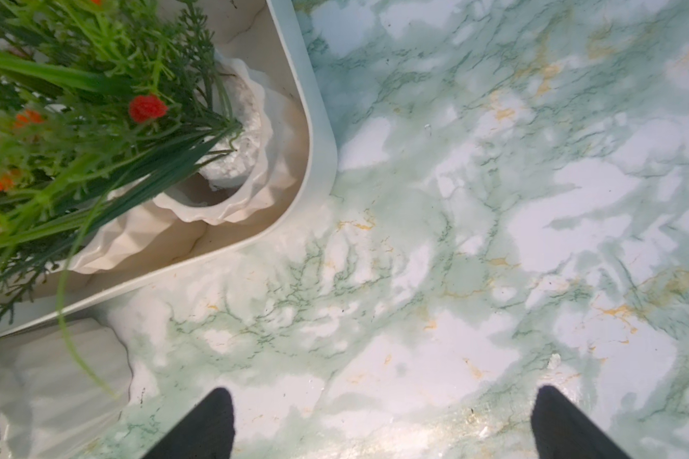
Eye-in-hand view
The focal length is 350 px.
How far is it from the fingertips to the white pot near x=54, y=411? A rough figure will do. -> I'd put it at 10 inches.
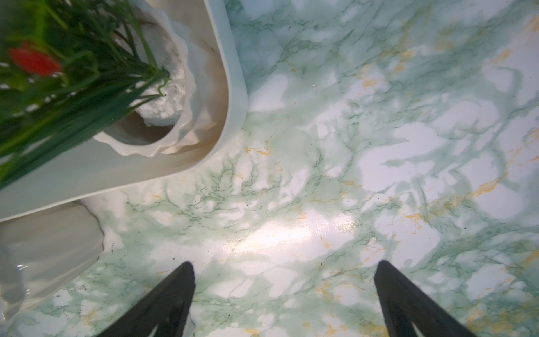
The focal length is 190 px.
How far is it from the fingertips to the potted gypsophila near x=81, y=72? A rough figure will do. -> I'd put it at 5 inches.
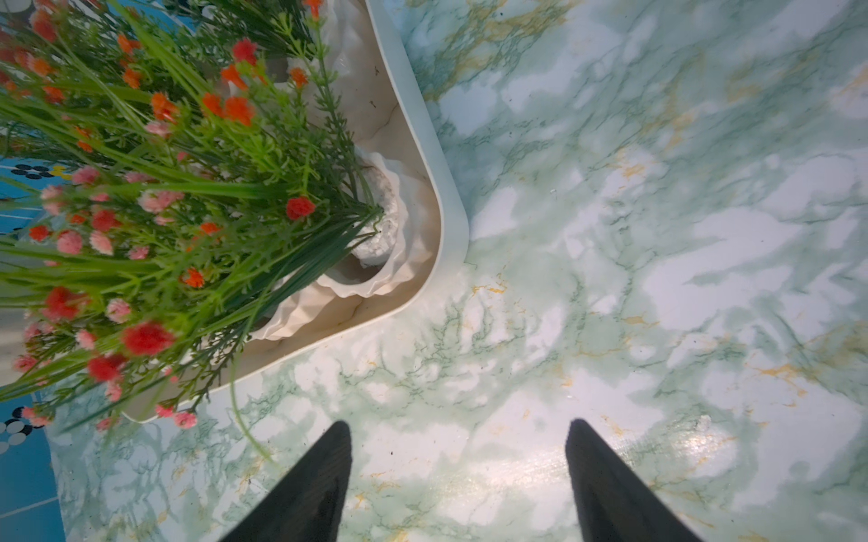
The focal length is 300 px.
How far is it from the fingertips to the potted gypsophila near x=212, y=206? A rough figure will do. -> I'd put it at 5 inches.
